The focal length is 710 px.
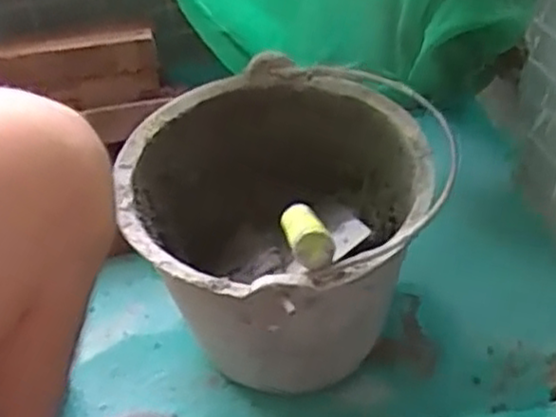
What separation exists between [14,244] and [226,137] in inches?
17.74

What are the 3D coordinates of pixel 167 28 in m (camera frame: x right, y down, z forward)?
(-0.177, -0.289, 1.145)

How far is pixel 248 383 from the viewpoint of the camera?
2.643 feet

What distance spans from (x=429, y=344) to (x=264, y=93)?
35.5cm

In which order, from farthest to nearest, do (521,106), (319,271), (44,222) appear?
(521,106) → (319,271) → (44,222)

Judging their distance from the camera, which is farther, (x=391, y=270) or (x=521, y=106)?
(x=521, y=106)

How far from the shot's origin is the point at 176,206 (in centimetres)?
82.3

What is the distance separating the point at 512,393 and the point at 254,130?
0.418m

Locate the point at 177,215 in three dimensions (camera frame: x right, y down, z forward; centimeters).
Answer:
(-11.1, 0.7, 82.0)

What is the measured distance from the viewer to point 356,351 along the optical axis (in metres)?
0.780

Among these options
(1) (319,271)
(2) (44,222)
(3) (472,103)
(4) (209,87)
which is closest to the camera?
(2) (44,222)

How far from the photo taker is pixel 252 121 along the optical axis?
0.828 metres

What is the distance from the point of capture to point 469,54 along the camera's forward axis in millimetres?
872

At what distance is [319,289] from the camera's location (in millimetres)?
602

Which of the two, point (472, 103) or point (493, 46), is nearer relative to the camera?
point (493, 46)

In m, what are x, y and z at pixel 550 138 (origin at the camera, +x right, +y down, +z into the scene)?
(0.330, -0.083, 0.827)

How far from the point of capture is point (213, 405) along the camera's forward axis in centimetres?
82.1

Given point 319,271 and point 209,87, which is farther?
point 209,87

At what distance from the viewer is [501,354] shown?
32.51 inches

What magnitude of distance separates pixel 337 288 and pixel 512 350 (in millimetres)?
322

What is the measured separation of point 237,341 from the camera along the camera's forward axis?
2.368ft

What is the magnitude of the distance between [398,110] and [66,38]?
1.666 ft

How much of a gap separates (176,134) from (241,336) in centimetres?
25.5
